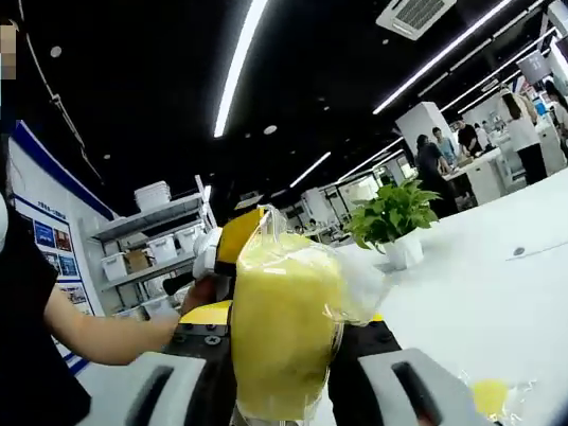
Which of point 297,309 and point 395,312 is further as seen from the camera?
point 395,312

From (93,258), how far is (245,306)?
8.769 ft

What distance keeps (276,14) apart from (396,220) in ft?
6.728

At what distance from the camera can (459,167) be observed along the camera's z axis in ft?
8.689

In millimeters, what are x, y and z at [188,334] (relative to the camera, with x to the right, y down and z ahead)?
(-38, 49, 74)

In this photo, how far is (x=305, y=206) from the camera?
5661 mm

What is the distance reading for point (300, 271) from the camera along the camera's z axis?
81 millimetres

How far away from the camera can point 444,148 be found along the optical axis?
3.156 metres

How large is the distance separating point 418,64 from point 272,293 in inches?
171.57

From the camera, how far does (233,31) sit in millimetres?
1517

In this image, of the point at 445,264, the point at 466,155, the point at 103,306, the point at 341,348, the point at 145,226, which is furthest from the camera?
the point at 466,155

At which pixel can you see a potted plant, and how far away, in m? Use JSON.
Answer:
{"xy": [396, 222], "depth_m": 0.680}

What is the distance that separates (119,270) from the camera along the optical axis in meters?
1.671

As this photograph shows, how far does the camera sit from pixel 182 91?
2.034 m

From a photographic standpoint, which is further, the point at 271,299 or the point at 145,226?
the point at 145,226

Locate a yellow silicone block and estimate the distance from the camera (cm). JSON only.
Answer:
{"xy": [282, 336], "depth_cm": 7.5}

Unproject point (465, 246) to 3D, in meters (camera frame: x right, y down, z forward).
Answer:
(0.623, 0.122, 0.572)

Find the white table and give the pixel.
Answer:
[513, 304]

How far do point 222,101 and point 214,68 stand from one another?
441 millimetres

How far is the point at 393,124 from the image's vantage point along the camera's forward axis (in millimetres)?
5088
